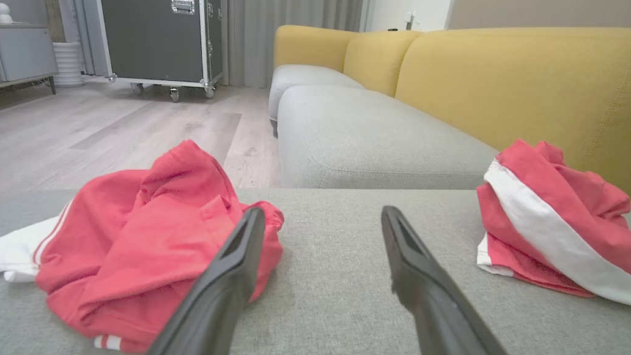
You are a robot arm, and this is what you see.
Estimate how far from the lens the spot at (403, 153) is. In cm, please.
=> Roughly 65.8cm.
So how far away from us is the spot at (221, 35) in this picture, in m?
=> Roughly 2.999m.
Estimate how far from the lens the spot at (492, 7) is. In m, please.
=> Roughly 1.376m.
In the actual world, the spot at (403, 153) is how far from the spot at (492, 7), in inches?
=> Roughly 47.3in.
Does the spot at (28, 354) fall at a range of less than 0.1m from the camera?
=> No.
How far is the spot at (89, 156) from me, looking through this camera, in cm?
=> Roughly 132.1cm.
